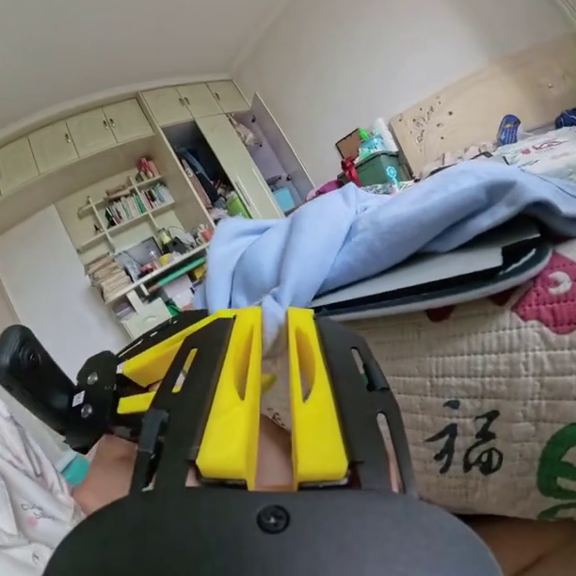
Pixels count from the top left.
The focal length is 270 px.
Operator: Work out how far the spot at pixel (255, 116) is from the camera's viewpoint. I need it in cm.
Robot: ~375.0cm.
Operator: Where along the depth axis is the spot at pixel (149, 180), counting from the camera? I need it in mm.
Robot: ~3341mm.
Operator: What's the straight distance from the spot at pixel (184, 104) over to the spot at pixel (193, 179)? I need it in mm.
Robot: ~1219mm.
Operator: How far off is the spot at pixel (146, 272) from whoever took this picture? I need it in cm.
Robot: ~283.7cm.
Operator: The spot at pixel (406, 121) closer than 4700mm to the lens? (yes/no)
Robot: Yes.
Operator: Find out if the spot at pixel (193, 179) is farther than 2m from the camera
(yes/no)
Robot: Yes.
